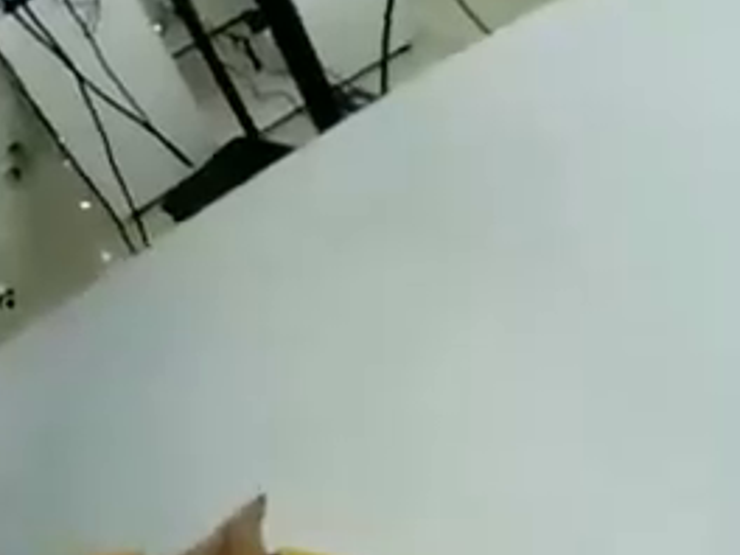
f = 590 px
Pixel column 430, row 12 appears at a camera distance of 214.4 cm.
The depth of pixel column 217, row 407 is 19.4 cm.
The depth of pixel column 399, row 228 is 23.2 cm.
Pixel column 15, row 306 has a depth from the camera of 163.6 cm.
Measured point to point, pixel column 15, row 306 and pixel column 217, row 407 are 179.9 cm apart.
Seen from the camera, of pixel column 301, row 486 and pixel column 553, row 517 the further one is pixel column 301, row 486.
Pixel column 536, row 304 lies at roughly 19.0 cm from the camera.
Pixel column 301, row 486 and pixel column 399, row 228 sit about 10.9 cm from each other.
